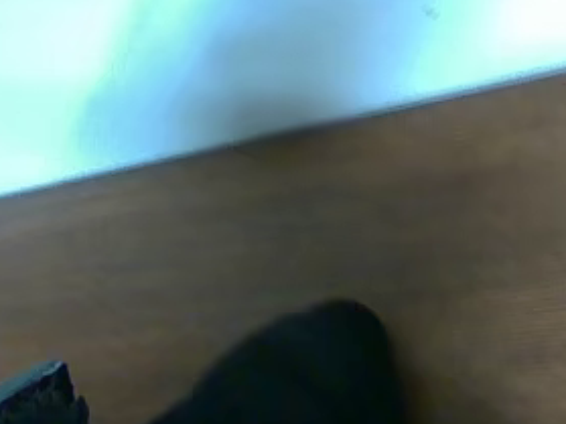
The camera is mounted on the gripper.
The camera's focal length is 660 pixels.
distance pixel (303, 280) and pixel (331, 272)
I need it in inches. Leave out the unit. 0.5
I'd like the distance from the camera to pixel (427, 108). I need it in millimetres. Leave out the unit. 270
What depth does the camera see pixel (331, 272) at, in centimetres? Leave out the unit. 26.9
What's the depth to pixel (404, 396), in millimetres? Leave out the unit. 235
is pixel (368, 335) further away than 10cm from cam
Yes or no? Yes.
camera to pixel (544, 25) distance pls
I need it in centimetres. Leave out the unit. 23.0
